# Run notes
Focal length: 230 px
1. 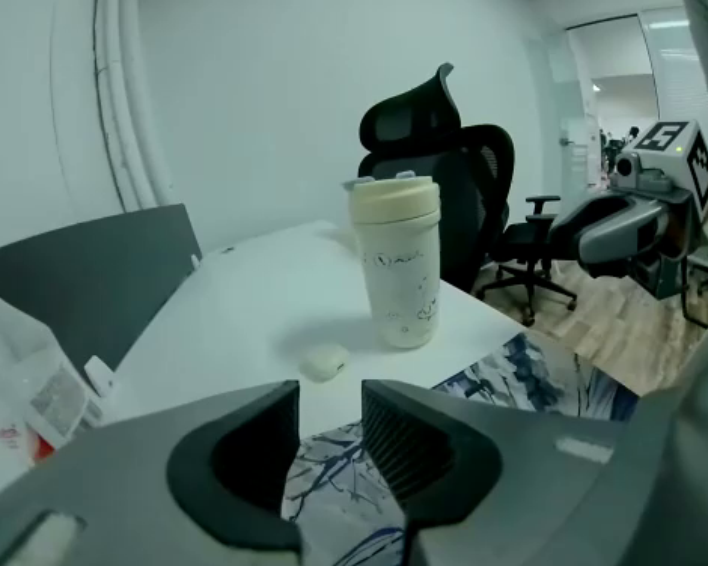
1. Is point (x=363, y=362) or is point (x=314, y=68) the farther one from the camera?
Point (x=314, y=68) lies farther out.
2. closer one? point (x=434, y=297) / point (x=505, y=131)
Point (x=434, y=297) is nearer.
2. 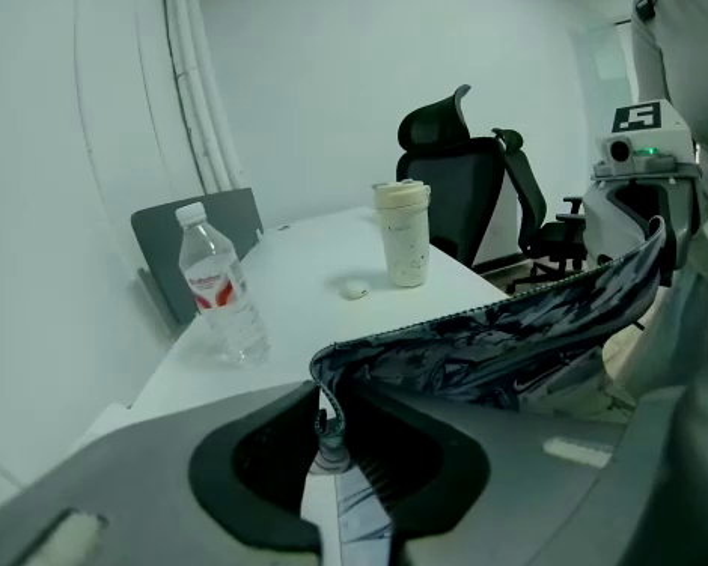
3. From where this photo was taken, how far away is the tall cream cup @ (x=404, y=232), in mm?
360 millimeters or so.
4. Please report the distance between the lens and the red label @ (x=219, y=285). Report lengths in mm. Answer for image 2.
The red label @ (x=219, y=285) sits about 227 millimeters away.
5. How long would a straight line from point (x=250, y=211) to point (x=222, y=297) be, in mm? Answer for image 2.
~814 millimeters
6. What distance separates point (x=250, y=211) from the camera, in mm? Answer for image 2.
Around 910 millimeters.
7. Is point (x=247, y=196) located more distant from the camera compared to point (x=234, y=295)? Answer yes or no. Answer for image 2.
yes
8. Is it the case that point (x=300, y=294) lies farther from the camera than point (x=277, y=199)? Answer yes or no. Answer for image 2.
no
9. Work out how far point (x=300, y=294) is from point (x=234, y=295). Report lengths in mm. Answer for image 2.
~220 millimeters
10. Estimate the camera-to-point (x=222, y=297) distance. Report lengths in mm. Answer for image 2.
It's about 233 millimeters away.
